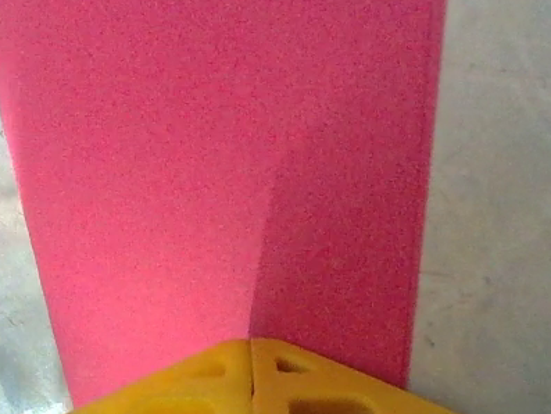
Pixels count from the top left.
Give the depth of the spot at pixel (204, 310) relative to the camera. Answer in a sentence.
Its depth is about 0.100m.
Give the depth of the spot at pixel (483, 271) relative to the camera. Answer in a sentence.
Its depth is about 0.063m.
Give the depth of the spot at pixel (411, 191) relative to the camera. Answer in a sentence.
Its depth is about 0.064m.
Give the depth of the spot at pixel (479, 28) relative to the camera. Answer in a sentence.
Its depth is about 0.053m.
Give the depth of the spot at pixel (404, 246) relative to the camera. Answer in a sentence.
Its depth is about 0.068m.
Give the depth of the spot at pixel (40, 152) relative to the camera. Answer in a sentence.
Its depth is about 0.121m.
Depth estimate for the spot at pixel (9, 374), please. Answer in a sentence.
That's 0.205m.
